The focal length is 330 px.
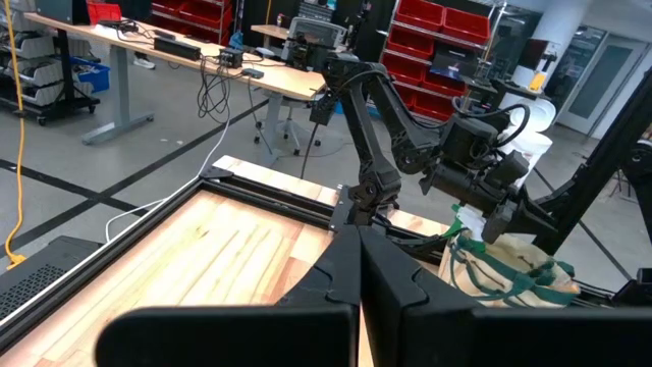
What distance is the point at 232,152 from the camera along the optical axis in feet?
8.955

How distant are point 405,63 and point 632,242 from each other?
296.4cm

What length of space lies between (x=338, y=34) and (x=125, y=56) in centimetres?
162.5

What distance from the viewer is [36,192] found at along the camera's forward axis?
1798mm

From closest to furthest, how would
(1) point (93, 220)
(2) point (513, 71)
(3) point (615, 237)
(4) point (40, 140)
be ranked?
(1) point (93, 220), (4) point (40, 140), (3) point (615, 237), (2) point (513, 71)

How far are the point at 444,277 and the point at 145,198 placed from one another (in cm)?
189.4

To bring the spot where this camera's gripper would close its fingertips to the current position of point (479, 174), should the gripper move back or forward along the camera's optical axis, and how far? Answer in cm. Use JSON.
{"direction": "forward", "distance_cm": 42.3}

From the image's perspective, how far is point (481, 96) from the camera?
3.538 m

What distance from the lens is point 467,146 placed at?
52.1cm

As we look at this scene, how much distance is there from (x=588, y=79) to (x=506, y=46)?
160.4 cm

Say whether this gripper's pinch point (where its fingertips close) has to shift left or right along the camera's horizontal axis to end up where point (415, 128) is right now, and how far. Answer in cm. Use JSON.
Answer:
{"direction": "right", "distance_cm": 14.6}

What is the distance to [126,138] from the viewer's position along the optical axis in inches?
99.66

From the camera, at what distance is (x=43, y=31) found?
2211mm

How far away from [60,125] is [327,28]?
7.080 ft

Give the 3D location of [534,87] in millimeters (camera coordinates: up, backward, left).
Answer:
(1043, -3435, -2161)

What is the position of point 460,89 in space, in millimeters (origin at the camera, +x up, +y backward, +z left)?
(1175, -3968, -1598)

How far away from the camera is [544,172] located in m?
3.852

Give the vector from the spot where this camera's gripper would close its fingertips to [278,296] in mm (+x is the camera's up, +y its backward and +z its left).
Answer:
(-160, -430, 92)

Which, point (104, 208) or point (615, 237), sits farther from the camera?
point (615, 237)

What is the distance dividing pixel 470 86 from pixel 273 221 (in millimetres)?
3452

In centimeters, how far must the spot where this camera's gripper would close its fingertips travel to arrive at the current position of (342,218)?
62.4

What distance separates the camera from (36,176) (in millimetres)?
1901

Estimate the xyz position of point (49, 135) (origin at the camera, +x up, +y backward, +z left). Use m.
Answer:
(0.361, -2.290, 1.961)

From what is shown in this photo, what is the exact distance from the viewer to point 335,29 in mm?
2680

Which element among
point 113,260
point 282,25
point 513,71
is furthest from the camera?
point 282,25

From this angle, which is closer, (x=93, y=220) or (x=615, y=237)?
(x=93, y=220)
